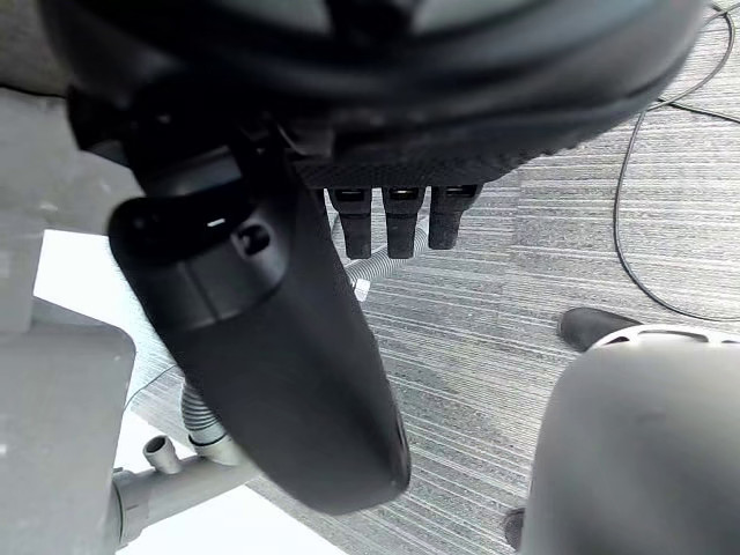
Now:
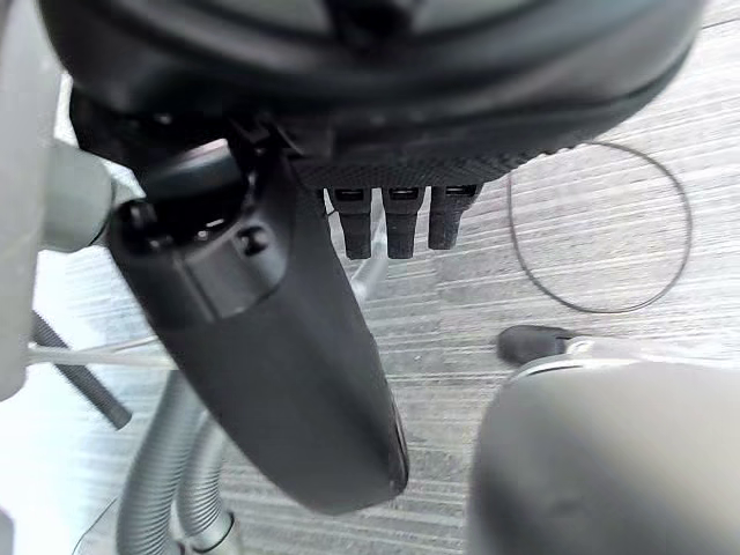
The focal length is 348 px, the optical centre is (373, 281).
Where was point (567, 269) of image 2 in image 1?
[665, 261]
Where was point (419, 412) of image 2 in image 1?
[458, 366]
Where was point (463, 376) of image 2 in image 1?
[513, 344]
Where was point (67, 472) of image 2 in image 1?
[134, 336]
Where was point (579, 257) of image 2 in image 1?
[685, 250]
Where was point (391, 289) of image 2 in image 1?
[460, 240]
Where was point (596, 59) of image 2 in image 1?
on the gripper
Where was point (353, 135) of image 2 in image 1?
on the gripper
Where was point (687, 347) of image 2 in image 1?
out of view
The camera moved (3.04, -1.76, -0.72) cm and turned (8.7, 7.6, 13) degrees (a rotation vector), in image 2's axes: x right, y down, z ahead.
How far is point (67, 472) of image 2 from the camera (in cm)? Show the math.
Match in image 1: (134, 336)
Lens distortion: small
Without the rotation = (134, 336) rotated by (-8.7, -7.6, -13) degrees = (73, 469)
Disparity in x = 73 - 67 = 6 px, too small to triangulate
Depth by eye ~ 88.7 cm
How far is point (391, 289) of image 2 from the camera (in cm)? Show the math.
Match in image 1: (460, 240)
Lens distortion: small
Without the rotation = (460, 240) rotated by (-8.7, -7.6, -13) degrees = (407, 280)
Disparity in x = 407 - 391 = 16 px
Pixels from centre = 407 - 373 = 34 px
Depth = (focal length * move right - pixels from centre * move ahead) / disparity = (348 * 3.04 - 34 * (-0.72)) / 16 = (1057.92 - (-24.48)) / 16 = 1082.4 / 16 = 67.7 cm
